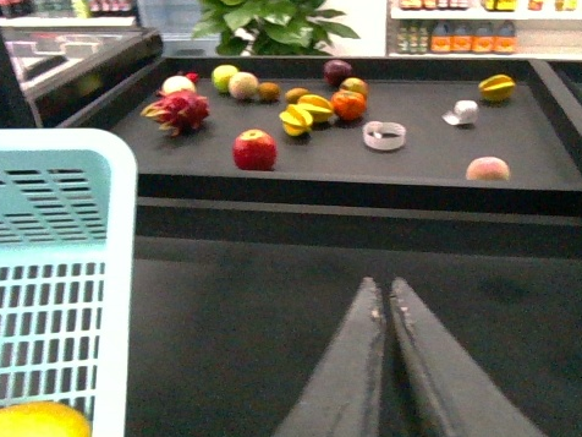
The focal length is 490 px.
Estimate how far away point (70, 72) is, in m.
1.209
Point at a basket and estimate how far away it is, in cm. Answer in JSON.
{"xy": [28, 249], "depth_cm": 50.5}
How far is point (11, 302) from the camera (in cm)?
49.3
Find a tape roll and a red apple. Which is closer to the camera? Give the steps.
Tape roll: at (384, 135), depth ≈ 115.7 cm
Red apple: at (253, 149), depth ≈ 101.8 cm
Comparison: 101.8 < 115.7
Answer: red apple
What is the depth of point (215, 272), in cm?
77.7
